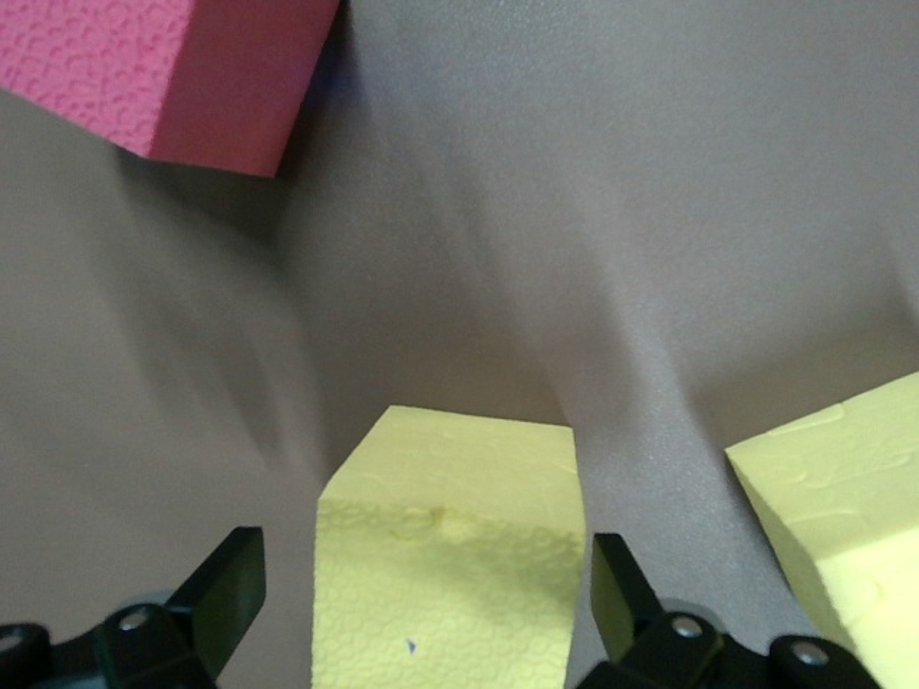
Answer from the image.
To close the gap between the yellow block @ x=451, y=523 and the pink block @ x=196, y=82 by moving only the pink block @ x=196, y=82, which way should the arm slide it in the image, right or left?
[1] right [2] left
Answer: 1
Suppose a camera move to centre the pink block @ x=196, y=82 is too large. Which side of centre will the pink block @ x=196, y=82 end up on, left or right?
[1] right [2] left
Answer: 1
